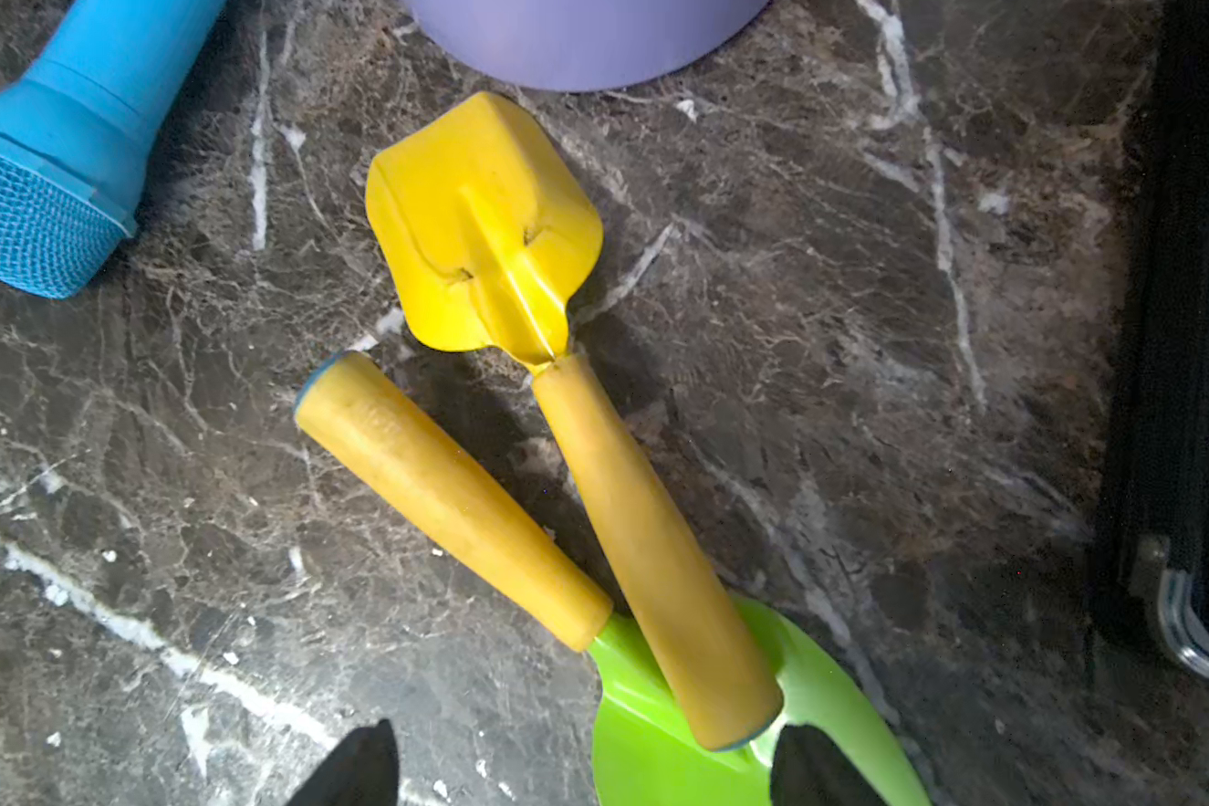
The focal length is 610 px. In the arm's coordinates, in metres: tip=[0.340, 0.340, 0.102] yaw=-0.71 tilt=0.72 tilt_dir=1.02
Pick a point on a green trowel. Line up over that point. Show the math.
Green trowel: pixel (667, 773)
Where the gripper would land: (619, 670)
Error right in the image ≈ 0.013 m
Error up in the image ≈ -0.024 m
Image right, in the arm's axes = (cos(yaw), sin(yaw)) = (cos(-0.71), sin(-0.71)) = (0.758, -0.652)
Image up, in the arm's axes = (-sin(yaw), cos(yaw)) = (0.652, 0.758)
Move = error right × image right + error up × image up = 0.013 × (0.758, -0.652) + (-0.024) × (0.652, 0.758) = (-0.006, -0.027) m
New position = tip + move = (0.340, 0.340) + (-0.006, -0.027) = (0.334, 0.313) m
Distance to move = √((-0.006)² + (-0.027)²) = 0.028 m
Lined up before moving (within 0.02 m)? 0.028 ≥ 0.02, so no
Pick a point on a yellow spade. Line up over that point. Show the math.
Yellow spade: pixel (587, 433)
Where the gripper would land: (619, 670)
Error right in the image ≈ -0.006 m
Error up in the image ≈ 0.059 m
Image right, in the arm's axes = (cos(yaw), sin(yaw)) = (cos(-0.71), sin(-0.71)) = (0.758, -0.652)
Image up, in the arm's axes = (-sin(yaw), cos(yaw)) = (0.652, 0.758)
Move = error right × image right + error up × image up = -0.006 × (0.758, -0.652) + 0.059 × (0.652, 0.758) = (0.034, 0.049) m
New position = tip + move = (0.340, 0.340) + (0.034, 0.049) = (0.374, 0.389) m
Distance to move = √(0.034² + 0.049²) = 0.060 m
Lined up before moving (within 0.02 m)? 0.060 ≥ 0.02, so no
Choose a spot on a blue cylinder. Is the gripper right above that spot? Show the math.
Blue cylinder: pixel (107, 53)
Where the gripper would land: (619, 670)
Error right in the image ≈ -0.160 m
Error up in the image ≈ 0.175 m
Image right, in the arm's axes = (cos(yaw), sin(yaw)) = (cos(-0.71), sin(-0.71)) = (0.758, -0.652)
Image up, in the arm's axes = (-sin(yaw), cos(yaw)) = (0.652, 0.758)
Move = error right × image right + error up × image up = -0.160 × (0.758, -0.652) + 0.175 × (0.652, 0.758) = (-0.007, 0.237) m
New position = tip + move = (0.340, 0.340) + (-0.007, 0.237) = (0.333, 0.577) m
Distance to move = √((-0.007)² + 0.237²) = 0.237 m
Lined up (within 0.02 m)? 0.237 ≥ 0.02, so no
